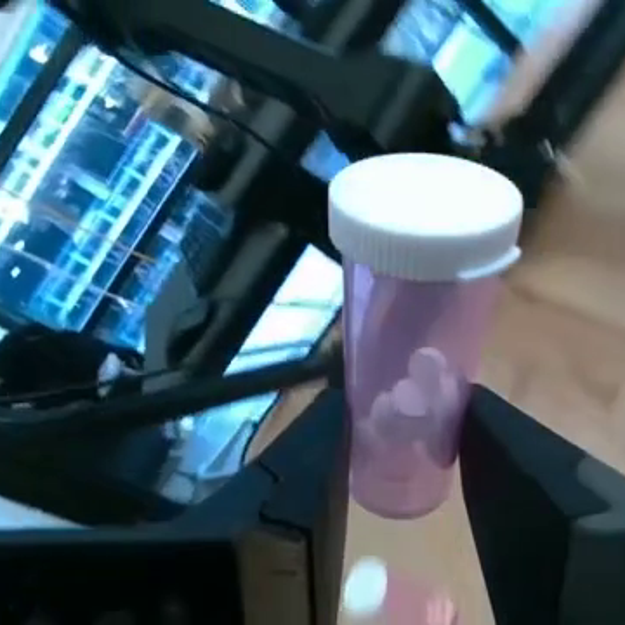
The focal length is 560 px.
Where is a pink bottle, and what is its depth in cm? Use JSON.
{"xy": [424, 207], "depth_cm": 7.5}
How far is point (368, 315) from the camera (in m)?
0.082
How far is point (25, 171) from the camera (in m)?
2.920
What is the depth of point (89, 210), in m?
3.077
